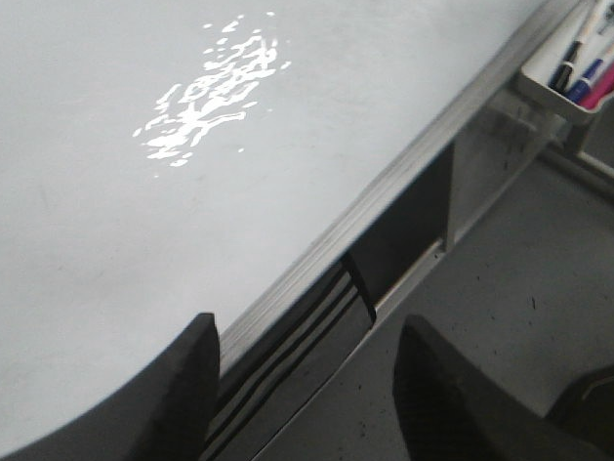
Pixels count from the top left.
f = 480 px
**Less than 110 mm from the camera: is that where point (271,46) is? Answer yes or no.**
no

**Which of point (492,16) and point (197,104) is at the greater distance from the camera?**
point (492,16)

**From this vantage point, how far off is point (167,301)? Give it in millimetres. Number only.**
278

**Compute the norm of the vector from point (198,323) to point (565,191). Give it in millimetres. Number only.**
1226

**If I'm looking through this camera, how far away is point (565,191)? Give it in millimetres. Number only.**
1148

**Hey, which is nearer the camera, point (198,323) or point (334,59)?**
point (198,323)

